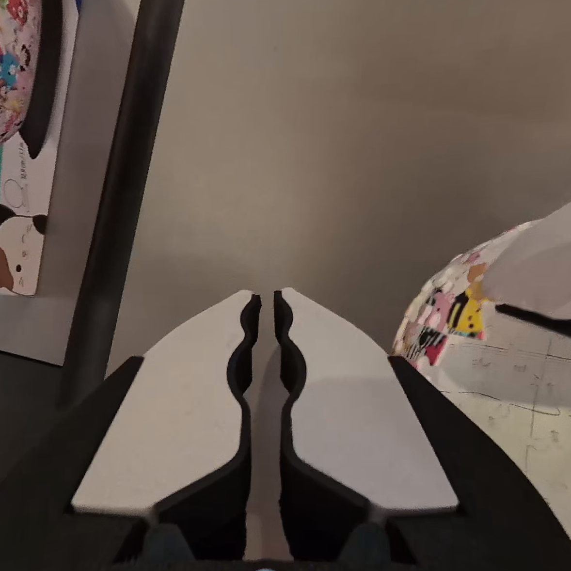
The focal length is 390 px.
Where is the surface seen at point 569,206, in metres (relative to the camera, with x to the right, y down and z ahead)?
(0.055, -0.015, 0.080)

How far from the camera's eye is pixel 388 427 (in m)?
0.075

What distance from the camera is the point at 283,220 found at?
21.1cm

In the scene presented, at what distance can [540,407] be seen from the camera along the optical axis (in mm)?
138

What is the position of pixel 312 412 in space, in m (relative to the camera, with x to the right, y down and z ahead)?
(0.005, 0.026, 0.078)

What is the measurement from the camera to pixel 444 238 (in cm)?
20.7

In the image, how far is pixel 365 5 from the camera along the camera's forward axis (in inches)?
8.54

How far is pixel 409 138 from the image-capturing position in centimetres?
21.1

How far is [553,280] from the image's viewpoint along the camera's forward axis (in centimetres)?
8.4

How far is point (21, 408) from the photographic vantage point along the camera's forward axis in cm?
20.7

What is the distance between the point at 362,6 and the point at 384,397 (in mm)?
213

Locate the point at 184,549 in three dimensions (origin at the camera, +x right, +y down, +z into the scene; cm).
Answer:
(-1.5, 3.9, 5.2)

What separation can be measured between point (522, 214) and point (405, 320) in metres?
0.107

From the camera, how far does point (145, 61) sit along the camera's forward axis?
219mm
